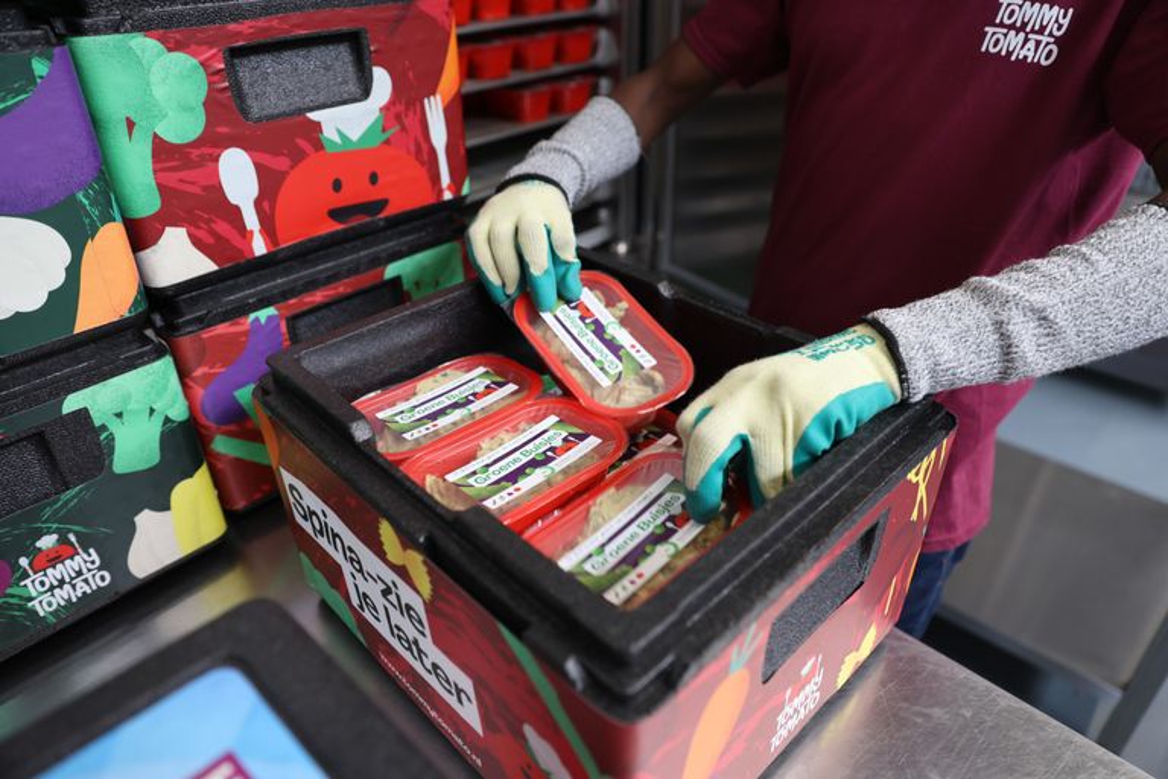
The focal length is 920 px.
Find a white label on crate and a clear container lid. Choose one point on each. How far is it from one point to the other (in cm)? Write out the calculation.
White label on crate: at (384, 600), depth ≈ 63.4 cm
Clear container lid: at (636, 531), depth ≈ 65.5 cm
Difference in the image plane ≈ 18.1 cm
Depth difference = 65.5 − 63.4 = 2.1 cm
Straight-line distance = √(difference in the image plane² + depth difference²) = √(18.1² + 2.1²) = 18.2 cm
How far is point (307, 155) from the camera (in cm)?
78.1
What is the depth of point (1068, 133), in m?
0.82
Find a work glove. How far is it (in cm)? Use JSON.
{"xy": [783, 414], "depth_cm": 63.7}
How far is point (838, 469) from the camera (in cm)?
58.6
